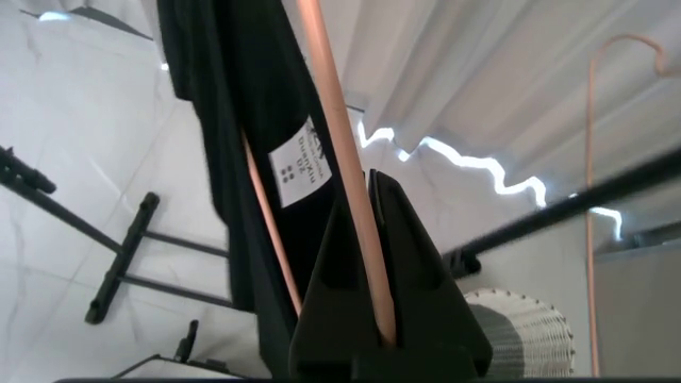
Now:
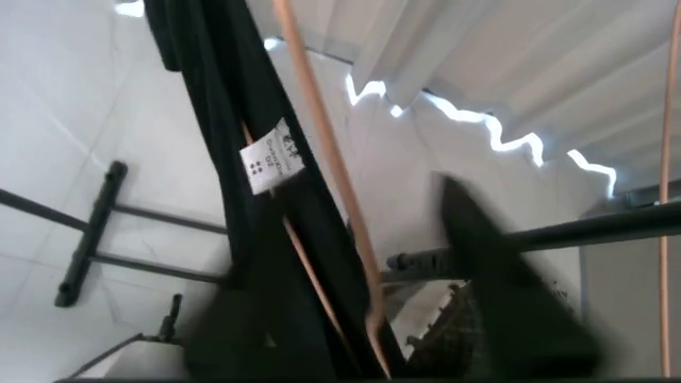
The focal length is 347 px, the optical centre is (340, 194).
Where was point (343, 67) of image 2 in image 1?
[355, 114]
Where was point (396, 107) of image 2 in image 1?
[403, 152]
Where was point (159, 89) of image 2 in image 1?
[193, 132]
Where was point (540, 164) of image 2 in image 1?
[543, 206]
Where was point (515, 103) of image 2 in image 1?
[515, 148]
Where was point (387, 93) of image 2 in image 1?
[395, 137]
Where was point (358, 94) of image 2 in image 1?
[368, 138]
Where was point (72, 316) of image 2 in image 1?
[99, 333]
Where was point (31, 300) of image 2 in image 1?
[64, 315]
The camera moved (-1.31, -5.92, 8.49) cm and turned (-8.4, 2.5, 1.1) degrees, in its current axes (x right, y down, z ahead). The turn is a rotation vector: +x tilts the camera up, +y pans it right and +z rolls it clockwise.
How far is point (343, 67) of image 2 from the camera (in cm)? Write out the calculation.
In image 1: (355, 114)
Lens distortion: small
With the camera's turn undone = (355, 114) rotated by (8.4, -2.5, -1.1) degrees = (338, 58)
Parallax in y = 58 − 67 = -9 px, too small to triangulate
Estimated depth ≈ 125.7 cm
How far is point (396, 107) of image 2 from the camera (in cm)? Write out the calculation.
In image 1: (403, 152)
Lens distortion: small
With the camera's turn undone = (403, 152) rotated by (8.4, -2.5, -1.1) degrees = (388, 98)
Parallax in y = 98 − 107 = -9 px, too small to triangulate
Estimated depth ≈ 126.7 cm
